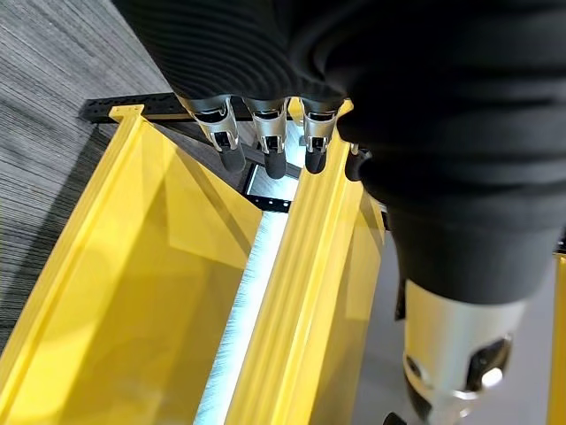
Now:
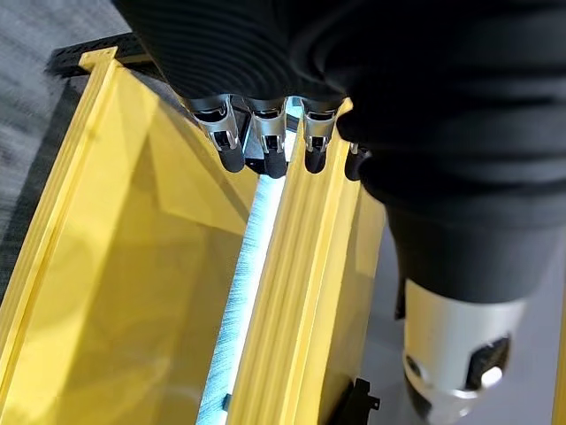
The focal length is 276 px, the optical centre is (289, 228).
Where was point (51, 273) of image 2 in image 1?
[65, 301]
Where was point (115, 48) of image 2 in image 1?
[142, 106]
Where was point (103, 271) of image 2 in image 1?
[110, 301]
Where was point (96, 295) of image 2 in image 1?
[102, 324]
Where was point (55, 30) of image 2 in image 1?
[89, 83]
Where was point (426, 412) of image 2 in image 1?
on the gripper
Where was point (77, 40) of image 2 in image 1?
[108, 92]
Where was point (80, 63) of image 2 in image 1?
[110, 114]
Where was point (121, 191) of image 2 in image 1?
[135, 228]
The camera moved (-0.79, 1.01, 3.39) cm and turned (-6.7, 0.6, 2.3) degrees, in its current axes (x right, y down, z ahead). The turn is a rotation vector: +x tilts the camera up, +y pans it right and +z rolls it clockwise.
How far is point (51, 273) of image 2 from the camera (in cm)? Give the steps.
Same point in image 1: (65, 301)
Lens distortion: small
With the camera's turn undone = (65, 301) rotated by (6.7, -0.6, -2.3) degrees = (68, 277)
Disparity in x = 68 - 51 = 17 px
Pixels from centre = 68 - 289 = -221 px
Depth = (focal length · move right - pixels from centre · move ahead) / disparity = (276 · (-0.79) - (-221) · 3.39) / 17 = (-218.04 - (-749.19)) / 17 = 531.15 / 17 = 31.2 cm
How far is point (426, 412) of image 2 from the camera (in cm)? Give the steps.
Same point in image 1: it moves with the camera, so can't triangulate
Estimated depth ≈ 8.1 cm
